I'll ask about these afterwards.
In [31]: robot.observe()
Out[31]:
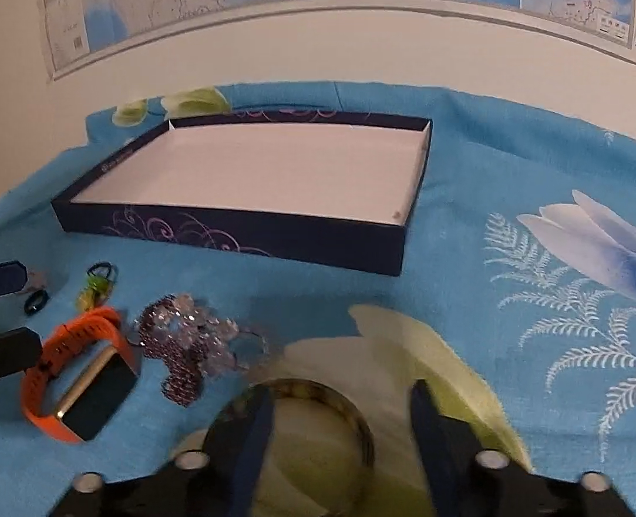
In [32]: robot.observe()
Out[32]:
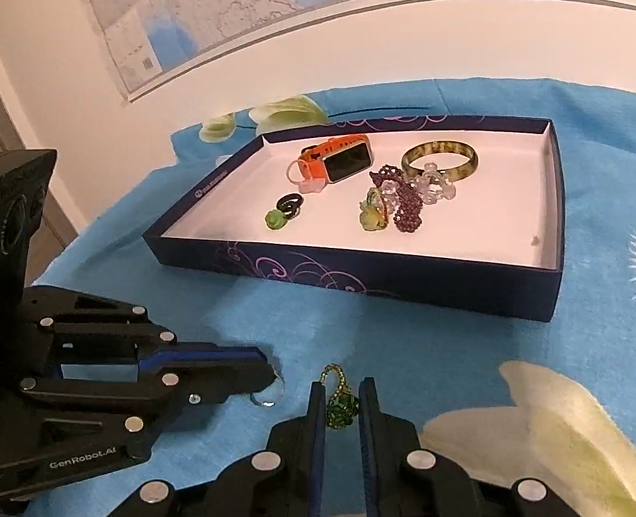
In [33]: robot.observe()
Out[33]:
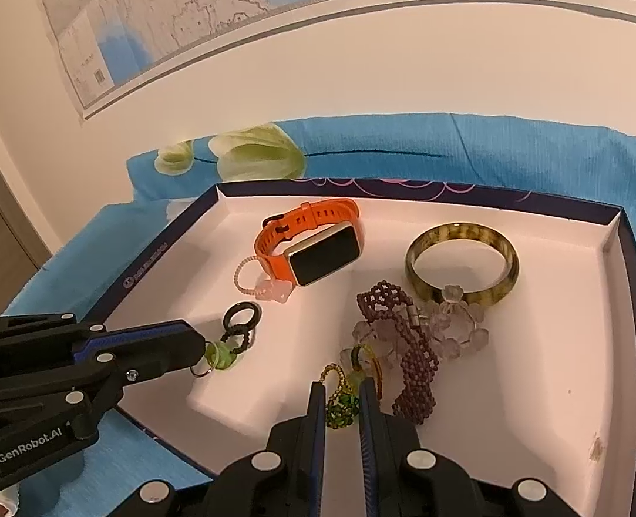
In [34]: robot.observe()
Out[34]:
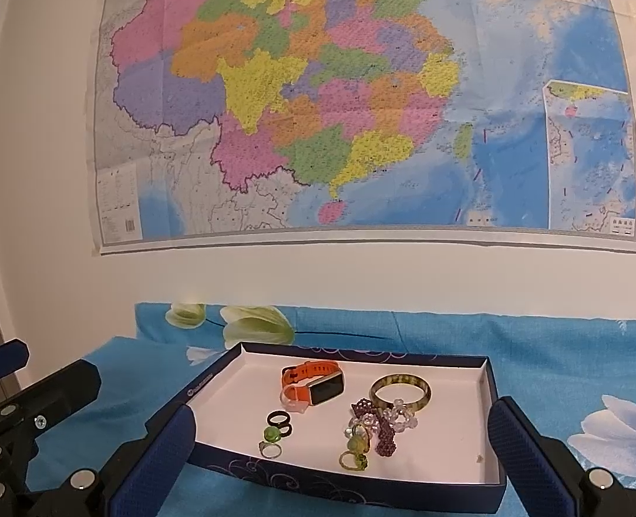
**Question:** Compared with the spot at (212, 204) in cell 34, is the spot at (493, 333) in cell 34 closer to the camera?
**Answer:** yes

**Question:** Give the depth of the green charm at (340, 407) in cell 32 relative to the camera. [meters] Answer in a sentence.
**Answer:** The camera is 0.121 metres from the green charm at (340, 407) in cell 32.

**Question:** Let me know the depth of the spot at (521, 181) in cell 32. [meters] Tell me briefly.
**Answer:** 0.225 metres, roughly.

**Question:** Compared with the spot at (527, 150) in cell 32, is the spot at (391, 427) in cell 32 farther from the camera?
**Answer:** no

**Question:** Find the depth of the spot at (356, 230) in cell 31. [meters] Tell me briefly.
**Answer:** Roughly 0.176 metres.

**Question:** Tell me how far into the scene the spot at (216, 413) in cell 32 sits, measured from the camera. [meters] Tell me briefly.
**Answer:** Looks like 0.159 metres.

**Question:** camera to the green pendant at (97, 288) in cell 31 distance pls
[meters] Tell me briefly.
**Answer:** Depth: 0.192 metres.

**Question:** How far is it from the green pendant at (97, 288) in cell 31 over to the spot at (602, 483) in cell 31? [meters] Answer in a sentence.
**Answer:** It's about 0.249 metres.

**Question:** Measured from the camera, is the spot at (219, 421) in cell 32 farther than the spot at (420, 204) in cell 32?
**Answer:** no

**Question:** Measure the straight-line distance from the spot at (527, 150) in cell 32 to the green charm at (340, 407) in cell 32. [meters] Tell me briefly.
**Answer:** 0.255 metres or so.

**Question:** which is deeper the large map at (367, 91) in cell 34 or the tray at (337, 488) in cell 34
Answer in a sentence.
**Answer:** The large map is deeper.

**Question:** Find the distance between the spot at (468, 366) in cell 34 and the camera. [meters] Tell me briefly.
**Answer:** Around 0.347 metres.

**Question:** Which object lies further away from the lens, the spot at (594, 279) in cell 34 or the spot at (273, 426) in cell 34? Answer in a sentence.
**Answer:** It's the spot at (594, 279) in cell 34.

